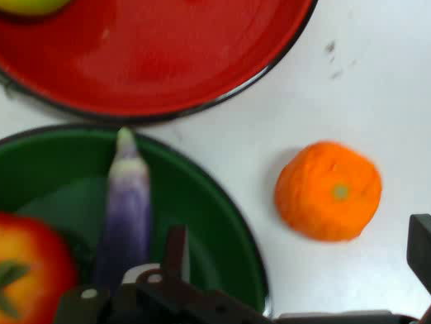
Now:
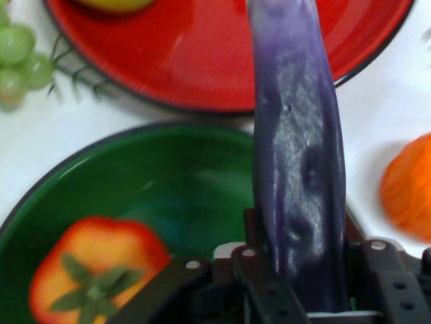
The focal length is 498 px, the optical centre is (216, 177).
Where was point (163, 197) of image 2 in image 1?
[71, 193]
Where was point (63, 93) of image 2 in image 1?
out of view
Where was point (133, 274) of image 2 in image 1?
[20, 268]
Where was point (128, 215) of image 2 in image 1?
[37, 209]
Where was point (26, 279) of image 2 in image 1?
out of view
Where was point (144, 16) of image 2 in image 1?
[60, 17]
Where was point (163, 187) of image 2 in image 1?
[72, 183]
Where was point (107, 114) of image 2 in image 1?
[22, 111]
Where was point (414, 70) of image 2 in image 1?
[315, 81]
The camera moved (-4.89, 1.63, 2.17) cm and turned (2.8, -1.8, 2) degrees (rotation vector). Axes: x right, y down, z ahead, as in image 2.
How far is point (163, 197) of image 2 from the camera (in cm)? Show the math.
Same point in image 1: (71, 193)
Lens distortion: small
With the camera's turn undone = (71, 193) rotated by (-2.8, 1.8, -2) degrees = (88, 222)
Disparity in x = 88 − 163 = -75 px
Pixels from centre = 88 − 216 = -128 px
Depth = (focal length × move right − pixels from centre × move ahead) / disparity = (498 × (-4.89) − (-128) × 2.17) / (-75) = (-2435.22 − (-277.76)) / (-75) = -2157.46 / (-75) = 28.8 cm
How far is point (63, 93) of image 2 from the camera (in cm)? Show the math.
Same point in image 1: out of view, so can't triangulate
Depth by eye ≈ 30.8 cm
